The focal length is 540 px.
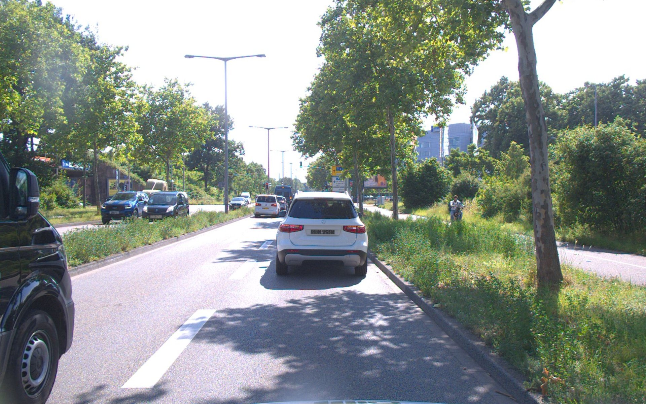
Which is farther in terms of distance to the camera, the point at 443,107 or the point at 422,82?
the point at 443,107

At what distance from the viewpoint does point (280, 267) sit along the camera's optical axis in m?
10.6

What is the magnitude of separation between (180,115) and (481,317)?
162 ft

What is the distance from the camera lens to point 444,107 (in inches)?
927

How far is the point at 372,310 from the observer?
750 centimetres

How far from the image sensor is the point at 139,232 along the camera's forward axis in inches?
599

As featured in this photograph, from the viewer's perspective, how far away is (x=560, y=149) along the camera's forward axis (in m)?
20.3

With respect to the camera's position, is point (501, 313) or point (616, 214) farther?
point (616, 214)

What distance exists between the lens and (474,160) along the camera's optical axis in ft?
208

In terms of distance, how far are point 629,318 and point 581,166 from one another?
14605 mm

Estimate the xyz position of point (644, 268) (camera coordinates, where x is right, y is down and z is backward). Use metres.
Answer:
(7.01, 1.47, -12.06)

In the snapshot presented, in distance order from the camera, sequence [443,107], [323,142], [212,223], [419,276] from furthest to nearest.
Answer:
[323,142] > [212,223] > [443,107] > [419,276]

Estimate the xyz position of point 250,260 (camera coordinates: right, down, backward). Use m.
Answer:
(-1.90, 1.44, -13.31)

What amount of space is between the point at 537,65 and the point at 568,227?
1325cm

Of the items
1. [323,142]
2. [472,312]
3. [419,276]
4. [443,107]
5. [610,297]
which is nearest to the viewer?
[472,312]

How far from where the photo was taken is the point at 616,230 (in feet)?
61.5

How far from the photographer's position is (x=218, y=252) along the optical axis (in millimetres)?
15097

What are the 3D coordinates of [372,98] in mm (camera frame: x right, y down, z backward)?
(1796, -3864, -21991)

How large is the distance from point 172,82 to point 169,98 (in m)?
2.08

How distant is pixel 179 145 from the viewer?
57732 millimetres

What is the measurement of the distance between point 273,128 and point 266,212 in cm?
3489

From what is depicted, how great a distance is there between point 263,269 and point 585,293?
6.44 m
